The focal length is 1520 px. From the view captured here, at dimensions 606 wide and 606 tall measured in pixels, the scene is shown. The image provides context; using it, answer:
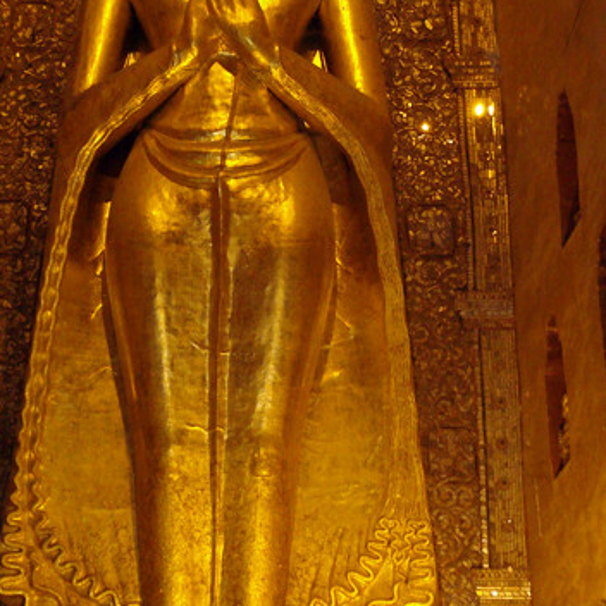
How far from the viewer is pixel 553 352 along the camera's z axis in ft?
19.3

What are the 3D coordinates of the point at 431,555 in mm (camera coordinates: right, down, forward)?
(450, 887, 5381)

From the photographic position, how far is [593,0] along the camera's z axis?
18.2ft

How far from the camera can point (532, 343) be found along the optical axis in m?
6.05

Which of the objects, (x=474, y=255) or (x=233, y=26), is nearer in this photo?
(x=233, y=26)

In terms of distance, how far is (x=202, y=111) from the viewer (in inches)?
222

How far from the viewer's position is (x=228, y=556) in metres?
5.25

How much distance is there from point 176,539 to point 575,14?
246 centimetres

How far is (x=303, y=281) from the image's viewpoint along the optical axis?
550cm

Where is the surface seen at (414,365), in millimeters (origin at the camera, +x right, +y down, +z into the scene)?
(451, 255, 6207)

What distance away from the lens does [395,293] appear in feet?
17.7

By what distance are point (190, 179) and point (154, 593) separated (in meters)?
1.49

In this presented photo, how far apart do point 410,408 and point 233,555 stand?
0.80m

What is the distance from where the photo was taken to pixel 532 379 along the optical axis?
6.04 m

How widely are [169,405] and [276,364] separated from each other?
0.41 m

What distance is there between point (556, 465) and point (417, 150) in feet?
5.22

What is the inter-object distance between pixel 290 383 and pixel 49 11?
7.65 ft

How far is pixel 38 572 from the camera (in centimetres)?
535

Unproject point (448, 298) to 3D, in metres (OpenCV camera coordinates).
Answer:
(0.60, -0.02, 6.32)
